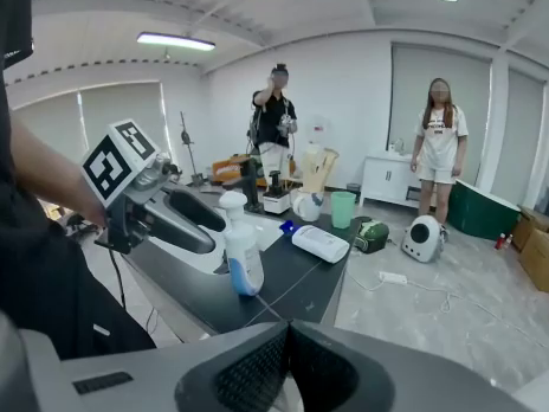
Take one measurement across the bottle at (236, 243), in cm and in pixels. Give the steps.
True size: about 4.2 cm
Edges: (226, 246), (255, 240)
Apparent size = sqrt((255 - 226)^2 + (246 - 240)^2) = 30 px
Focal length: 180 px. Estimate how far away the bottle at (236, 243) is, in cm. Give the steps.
Distance = focal length * true size / apparent size = 180 * 4.2 / 30 = 25.2 cm
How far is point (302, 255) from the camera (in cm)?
39.8
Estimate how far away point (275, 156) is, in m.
1.727
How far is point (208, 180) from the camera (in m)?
3.842
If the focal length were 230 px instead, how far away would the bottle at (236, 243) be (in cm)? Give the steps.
Distance = focal length * true size / apparent size = 230 * 4.2 / 30 = 32.2 cm
